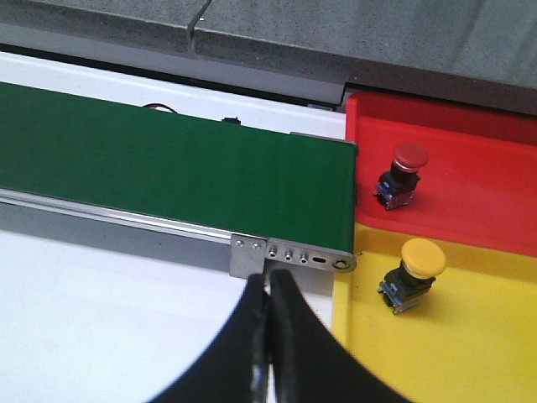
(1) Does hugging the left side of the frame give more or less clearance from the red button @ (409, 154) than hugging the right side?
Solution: more
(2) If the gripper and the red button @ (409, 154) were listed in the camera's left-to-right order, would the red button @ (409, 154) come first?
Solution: no
